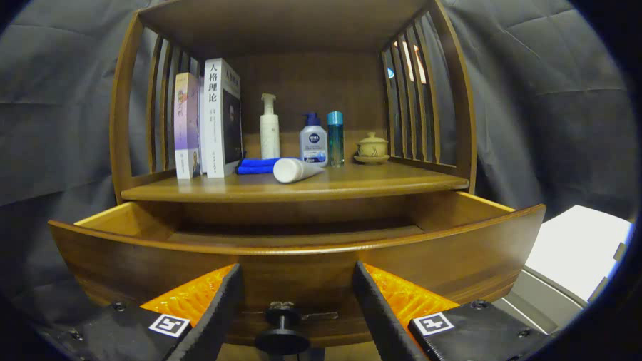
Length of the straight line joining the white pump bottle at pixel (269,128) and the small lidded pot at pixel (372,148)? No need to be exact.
236 mm
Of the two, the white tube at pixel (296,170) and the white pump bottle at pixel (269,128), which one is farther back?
the white pump bottle
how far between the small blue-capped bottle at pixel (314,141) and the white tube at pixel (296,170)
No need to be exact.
196 mm
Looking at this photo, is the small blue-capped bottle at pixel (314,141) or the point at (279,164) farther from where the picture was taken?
the small blue-capped bottle at pixel (314,141)
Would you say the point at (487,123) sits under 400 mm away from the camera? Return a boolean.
false
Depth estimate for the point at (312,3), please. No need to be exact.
309 mm
